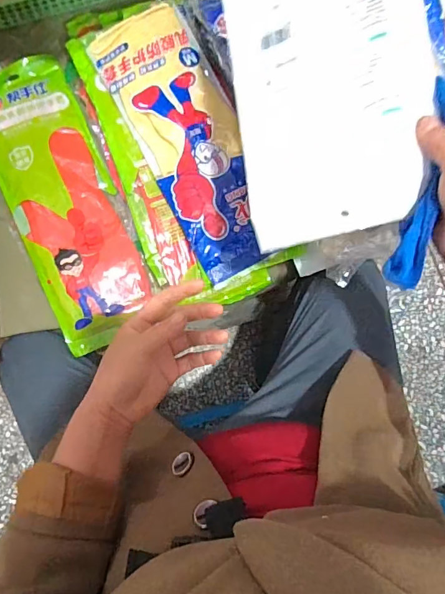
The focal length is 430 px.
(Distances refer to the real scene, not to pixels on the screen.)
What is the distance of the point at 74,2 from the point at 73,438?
0.663 meters

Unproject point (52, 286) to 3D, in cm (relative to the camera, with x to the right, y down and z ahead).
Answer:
(-24.8, -1.2, 60.7)

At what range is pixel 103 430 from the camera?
36.9cm

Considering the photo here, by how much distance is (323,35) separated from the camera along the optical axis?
43.7 cm

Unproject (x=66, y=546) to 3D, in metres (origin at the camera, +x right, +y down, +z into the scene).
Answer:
(-0.131, 0.208, 0.327)

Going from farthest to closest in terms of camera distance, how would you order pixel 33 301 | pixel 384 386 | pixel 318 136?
pixel 33 301 → pixel 384 386 → pixel 318 136

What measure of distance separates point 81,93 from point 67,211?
180 millimetres

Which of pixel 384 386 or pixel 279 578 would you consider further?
pixel 384 386

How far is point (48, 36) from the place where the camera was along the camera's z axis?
2.391 feet

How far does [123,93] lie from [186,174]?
0.470 feet

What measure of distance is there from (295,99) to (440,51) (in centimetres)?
26.6

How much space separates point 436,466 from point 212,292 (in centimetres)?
82.9

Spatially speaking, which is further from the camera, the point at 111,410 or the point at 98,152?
the point at 98,152

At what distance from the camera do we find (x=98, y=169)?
2.140 feet

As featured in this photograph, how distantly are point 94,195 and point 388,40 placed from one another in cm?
40.7

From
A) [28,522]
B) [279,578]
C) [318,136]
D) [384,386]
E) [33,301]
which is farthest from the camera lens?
[33,301]

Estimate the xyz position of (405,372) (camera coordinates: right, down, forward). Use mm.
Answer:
(464, 203, 1121)

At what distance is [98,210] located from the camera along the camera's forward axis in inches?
24.82

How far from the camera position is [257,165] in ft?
1.433

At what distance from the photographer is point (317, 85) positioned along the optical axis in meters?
0.432

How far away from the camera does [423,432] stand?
1.086 meters

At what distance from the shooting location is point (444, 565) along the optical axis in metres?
0.207

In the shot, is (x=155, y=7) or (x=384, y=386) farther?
(x=155, y=7)
